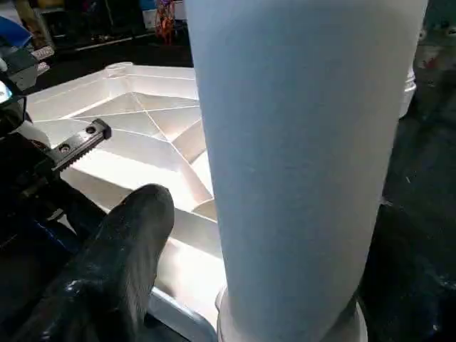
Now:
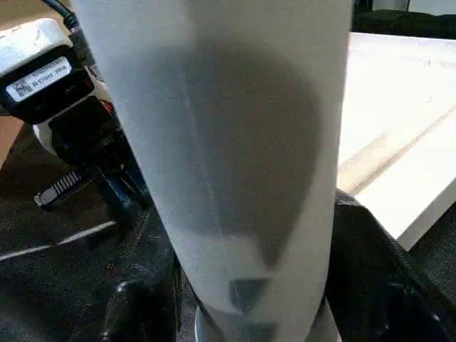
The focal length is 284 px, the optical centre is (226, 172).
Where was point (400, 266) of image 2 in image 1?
on the gripper
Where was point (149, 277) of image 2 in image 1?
out of view
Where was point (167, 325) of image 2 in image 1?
on the gripper
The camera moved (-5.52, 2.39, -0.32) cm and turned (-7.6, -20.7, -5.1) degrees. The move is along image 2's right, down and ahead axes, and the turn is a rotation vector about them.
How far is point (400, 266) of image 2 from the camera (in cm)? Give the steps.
In image 1: it moves with the camera, so can't triangulate
Estimated depth ≈ 6.4 cm
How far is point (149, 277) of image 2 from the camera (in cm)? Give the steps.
In image 1: out of view, so can't triangulate
Estimated depth ≈ 6.4 cm
